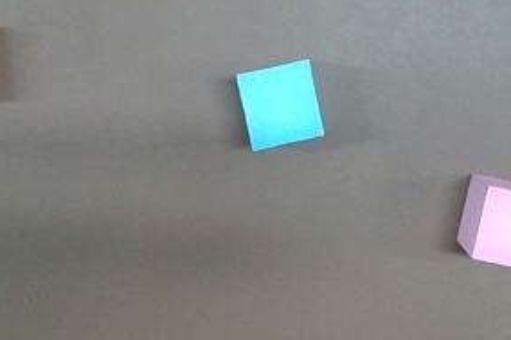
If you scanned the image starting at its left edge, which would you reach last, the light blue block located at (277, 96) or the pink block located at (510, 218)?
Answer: the pink block
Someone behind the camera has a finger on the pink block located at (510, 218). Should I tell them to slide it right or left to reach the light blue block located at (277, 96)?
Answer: left
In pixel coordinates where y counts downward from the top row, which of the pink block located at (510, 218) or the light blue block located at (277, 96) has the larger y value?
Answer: the pink block
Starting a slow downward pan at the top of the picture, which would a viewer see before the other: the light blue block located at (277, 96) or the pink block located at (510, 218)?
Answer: the light blue block
